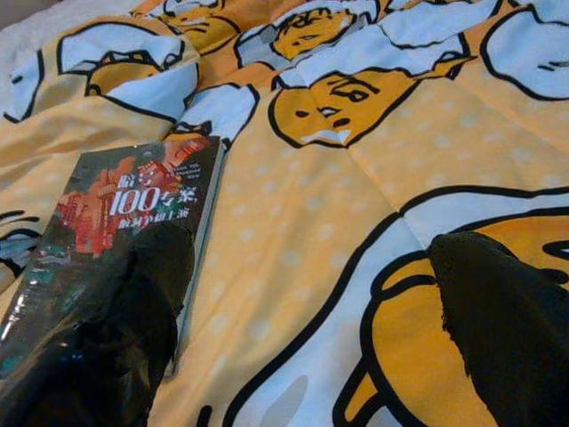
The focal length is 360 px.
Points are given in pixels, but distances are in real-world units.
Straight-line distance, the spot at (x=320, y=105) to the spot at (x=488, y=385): 28 centimeters.
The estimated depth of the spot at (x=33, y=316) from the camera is 25 centimeters.
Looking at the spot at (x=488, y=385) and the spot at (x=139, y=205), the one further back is the spot at (x=139, y=205).
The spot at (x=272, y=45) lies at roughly 47 centimeters from the camera.
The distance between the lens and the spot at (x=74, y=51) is 41 centimeters.
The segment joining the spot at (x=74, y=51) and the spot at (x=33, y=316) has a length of 31 centimeters.
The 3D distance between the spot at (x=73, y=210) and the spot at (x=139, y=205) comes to 6 centimeters.
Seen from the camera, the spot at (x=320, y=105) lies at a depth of 33 centimeters.
